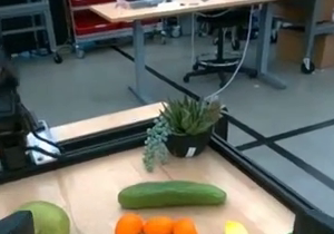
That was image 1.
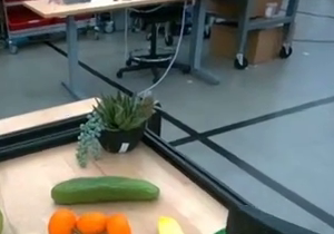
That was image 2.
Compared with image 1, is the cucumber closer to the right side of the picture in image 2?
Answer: No
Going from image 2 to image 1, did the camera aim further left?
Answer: Yes
